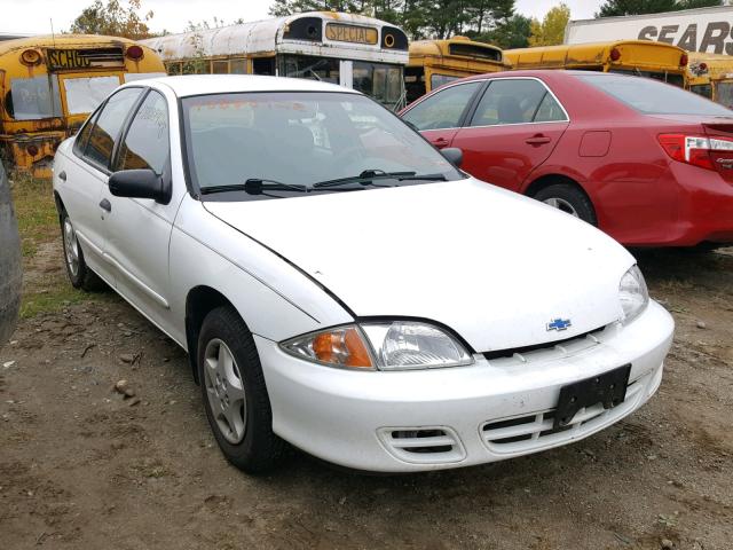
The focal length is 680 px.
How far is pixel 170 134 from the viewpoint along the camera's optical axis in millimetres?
3285

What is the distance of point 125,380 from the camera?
354 centimetres

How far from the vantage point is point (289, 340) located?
7.54 ft

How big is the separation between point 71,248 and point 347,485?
3.18m

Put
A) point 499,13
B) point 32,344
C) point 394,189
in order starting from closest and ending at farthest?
1. point 394,189
2. point 32,344
3. point 499,13

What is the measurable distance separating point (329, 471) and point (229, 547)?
540mm

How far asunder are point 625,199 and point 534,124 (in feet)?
3.40

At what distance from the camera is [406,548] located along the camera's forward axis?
229cm

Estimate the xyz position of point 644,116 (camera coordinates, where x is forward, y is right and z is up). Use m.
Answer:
(4.72, 1.92, 1.09)

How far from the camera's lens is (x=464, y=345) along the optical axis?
223cm

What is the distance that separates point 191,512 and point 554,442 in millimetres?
1318

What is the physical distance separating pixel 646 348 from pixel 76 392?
8.80 feet

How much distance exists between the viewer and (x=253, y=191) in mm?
3045

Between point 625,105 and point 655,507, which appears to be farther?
point 625,105

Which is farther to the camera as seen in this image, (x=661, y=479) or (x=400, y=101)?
(x=400, y=101)

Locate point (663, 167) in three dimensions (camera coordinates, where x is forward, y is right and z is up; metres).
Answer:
(4.49, 1.95, 0.70)

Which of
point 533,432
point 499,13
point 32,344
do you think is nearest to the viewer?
point 533,432

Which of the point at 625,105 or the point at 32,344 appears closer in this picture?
the point at 32,344

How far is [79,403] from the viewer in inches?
131

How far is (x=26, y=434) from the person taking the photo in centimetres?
304

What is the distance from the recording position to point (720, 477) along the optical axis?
8.86 ft

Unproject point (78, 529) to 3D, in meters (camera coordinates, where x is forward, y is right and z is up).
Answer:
(2.40, -1.01, -0.89)

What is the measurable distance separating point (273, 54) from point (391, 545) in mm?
8320
